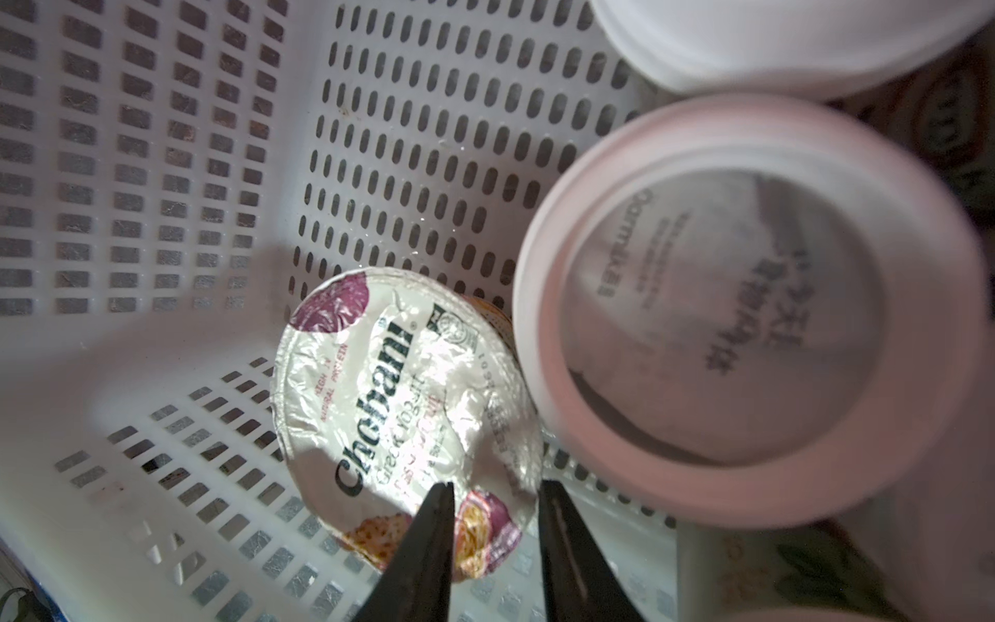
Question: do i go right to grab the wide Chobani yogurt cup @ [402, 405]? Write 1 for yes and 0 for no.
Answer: 0

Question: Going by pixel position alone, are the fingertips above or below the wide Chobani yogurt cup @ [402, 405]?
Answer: below

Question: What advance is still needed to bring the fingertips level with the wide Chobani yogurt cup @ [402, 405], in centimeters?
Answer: 2.1 centimeters

